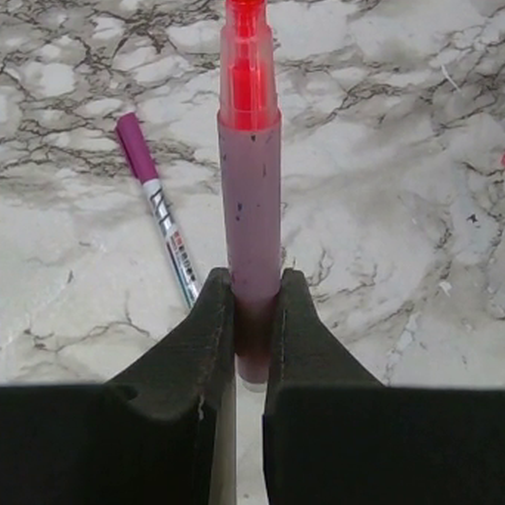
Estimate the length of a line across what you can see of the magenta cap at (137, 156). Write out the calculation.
True span ≈ 4.1 cm
Opposite edges: (122, 115), (147, 180)
Span in the image = √((147 − 122)² + (180 − 115)²) = 70 px
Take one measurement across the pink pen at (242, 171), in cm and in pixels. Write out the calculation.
True span ≈ 1.0 cm
Opposite edges: (222, 171), (279, 171)
Span in the image = 279 − 222 = 57 px
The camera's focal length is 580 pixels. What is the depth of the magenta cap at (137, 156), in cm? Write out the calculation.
Distance = focal length × true span ÷ span in the image = 580 × 4.1 ÷ 70 = 34.0 cm
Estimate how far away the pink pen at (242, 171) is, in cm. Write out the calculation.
Distance = focal length × true span ÷ span in the image = 580 × 1.0 ÷ 57 = 10.2 cm
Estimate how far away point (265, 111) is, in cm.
9.5
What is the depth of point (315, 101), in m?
0.363
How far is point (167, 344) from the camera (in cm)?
9.5
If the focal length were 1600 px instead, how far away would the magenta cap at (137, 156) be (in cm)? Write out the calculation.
Distance = focal length × true span ÷ span in the image = 1600 × 4.1 ÷ 70 = 93.7 cm
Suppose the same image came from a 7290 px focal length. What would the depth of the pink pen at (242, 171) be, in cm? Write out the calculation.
Distance = focal length × true span ÷ span in the image = 7290 × 1.0 ÷ 57 = 127.9 cm
